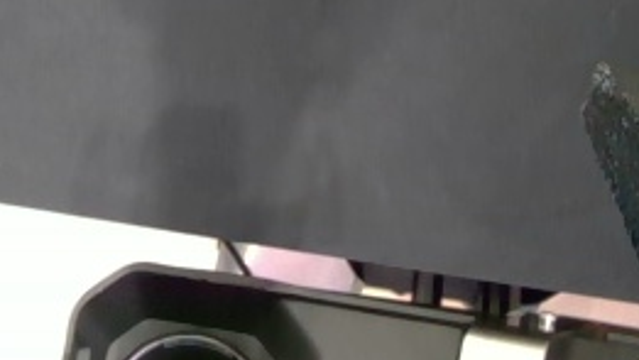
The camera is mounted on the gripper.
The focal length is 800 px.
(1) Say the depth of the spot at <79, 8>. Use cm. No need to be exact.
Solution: It's roughly 34 centimetres from the lens.
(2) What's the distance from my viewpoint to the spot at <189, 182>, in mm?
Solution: About 390 millimetres from the camera.
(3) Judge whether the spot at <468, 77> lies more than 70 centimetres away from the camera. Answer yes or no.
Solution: No.
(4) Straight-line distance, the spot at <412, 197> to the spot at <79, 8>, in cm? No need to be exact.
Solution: Straight line: 18 centimetres.
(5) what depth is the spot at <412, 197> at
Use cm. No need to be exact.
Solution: The spot at <412, 197> sits about 40 centimetres away.
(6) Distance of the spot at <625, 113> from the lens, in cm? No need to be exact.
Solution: Estimated at 12 centimetres.
